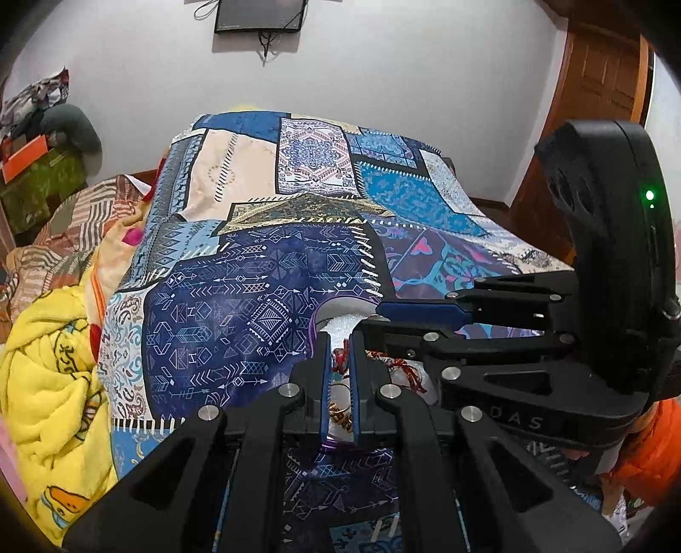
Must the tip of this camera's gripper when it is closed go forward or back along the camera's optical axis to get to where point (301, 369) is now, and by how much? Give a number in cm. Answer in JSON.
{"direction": "back", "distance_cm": 3.8}

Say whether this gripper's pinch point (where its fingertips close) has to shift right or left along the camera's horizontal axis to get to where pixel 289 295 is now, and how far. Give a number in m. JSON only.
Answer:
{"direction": "left", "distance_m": 0.038}

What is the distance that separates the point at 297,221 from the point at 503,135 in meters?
1.983

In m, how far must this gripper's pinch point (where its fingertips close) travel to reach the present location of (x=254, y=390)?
0.067

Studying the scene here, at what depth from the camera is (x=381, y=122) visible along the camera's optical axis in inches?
50.44

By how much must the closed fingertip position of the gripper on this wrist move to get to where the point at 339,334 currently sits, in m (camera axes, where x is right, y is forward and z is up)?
(-0.002, 0.042, -0.006)

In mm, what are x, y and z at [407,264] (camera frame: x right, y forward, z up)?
(63, 244, 9)

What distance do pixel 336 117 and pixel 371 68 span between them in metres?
0.341

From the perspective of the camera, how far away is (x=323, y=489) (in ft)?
0.363

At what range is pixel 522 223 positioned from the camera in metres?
1.774

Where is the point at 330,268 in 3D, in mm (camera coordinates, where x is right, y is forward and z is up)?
(-9, 222, 5)

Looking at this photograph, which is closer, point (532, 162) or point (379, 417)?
point (379, 417)

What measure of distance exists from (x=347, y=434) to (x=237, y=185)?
43.5 centimetres

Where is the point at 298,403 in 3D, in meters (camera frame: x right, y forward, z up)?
(-0.014, 0.075, -0.041)

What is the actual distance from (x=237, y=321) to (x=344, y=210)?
0.636 feet

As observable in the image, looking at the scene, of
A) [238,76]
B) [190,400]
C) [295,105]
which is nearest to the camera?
[190,400]

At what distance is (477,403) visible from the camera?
73mm

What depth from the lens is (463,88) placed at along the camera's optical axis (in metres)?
1.175

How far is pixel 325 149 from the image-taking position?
568 millimetres

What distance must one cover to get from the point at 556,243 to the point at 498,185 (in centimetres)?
69.8

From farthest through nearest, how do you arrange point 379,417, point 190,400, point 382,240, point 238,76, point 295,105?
point 295,105 → point 238,76 → point 382,240 → point 190,400 → point 379,417

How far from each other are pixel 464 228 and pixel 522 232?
1812mm

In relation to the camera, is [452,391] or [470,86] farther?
[470,86]

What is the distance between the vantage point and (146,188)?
1.962 ft

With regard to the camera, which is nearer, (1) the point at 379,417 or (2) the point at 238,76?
(1) the point at 379,417

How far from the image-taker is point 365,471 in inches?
4.80

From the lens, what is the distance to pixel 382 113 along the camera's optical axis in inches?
48.93
